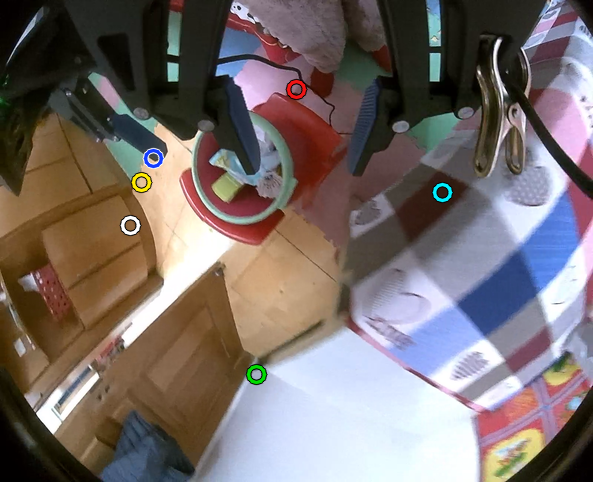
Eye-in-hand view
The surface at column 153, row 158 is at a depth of six inches.
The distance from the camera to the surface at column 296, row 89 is thirty-one inches.
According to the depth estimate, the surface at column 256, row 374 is fifty inches from the camera.
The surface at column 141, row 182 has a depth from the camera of forty-five inches.
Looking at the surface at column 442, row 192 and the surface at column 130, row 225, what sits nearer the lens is the surface at column 442, row 192.
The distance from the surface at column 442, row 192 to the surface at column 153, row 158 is ten inches.
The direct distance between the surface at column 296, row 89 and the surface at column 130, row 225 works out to forty-eight inches.
